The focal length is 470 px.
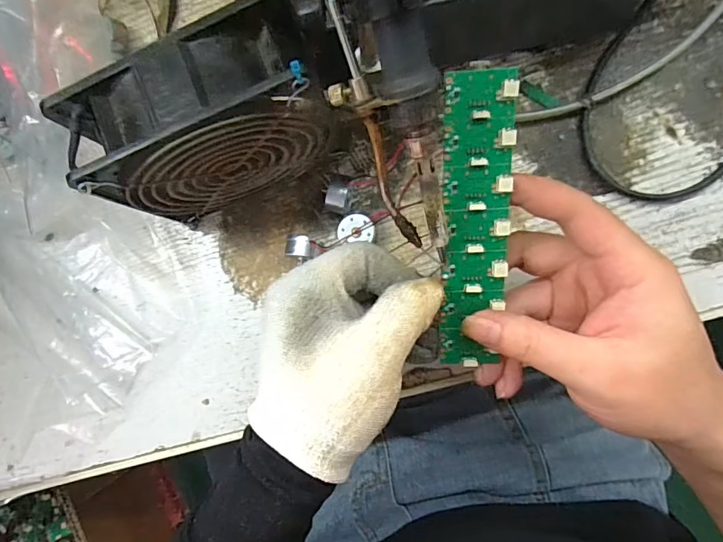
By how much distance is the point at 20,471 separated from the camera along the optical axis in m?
0.308

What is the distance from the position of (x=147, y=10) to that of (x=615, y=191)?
33.3 centimetres

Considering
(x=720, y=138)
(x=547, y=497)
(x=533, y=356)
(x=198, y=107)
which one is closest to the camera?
(x=198, y=107)

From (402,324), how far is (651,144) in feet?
0.680

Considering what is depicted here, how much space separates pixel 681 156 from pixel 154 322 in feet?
1.136

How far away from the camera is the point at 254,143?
23.1 cm

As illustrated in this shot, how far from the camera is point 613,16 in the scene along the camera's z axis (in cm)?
29.8

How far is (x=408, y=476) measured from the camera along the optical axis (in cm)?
39.0

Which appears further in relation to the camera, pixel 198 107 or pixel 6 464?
pixel 6 464

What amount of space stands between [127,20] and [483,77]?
0.265m

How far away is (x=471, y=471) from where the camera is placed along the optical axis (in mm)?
380

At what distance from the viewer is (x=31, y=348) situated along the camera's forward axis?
31.1 cm

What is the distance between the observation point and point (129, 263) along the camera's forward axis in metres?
0.316

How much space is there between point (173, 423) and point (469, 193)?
24.3 centimetres

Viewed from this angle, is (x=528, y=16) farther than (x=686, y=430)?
Yes

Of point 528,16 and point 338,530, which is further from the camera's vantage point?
point 338,530

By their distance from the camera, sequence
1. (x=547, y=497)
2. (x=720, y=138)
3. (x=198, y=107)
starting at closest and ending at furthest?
(x=198, y=107) < (x=720, y=138) < (x=547, y=497)

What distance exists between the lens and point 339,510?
39.2 cm

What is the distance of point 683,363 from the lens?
0.674ft

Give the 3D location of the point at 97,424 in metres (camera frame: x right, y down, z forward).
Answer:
(-0.185, 0.108, 0.305)

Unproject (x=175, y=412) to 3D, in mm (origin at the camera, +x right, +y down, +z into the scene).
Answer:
(-130, 99, 308)

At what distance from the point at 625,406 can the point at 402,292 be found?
107 mm

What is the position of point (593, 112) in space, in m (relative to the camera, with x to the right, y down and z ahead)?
(0.139, -0.094, 0.303)
